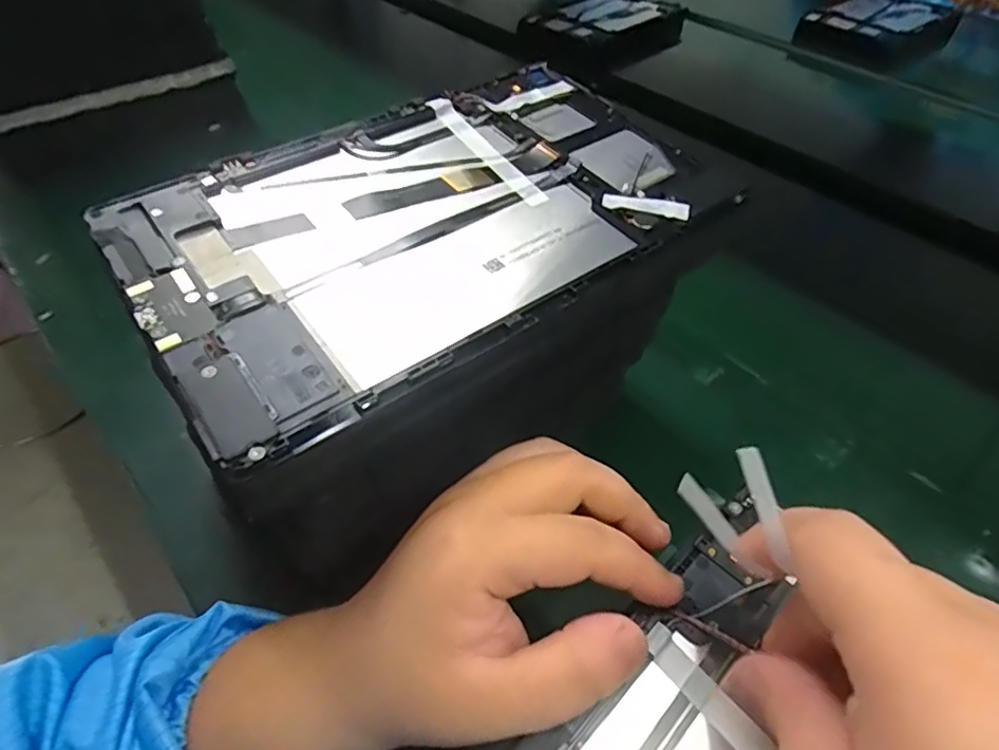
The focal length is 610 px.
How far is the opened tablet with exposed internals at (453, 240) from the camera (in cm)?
25.2
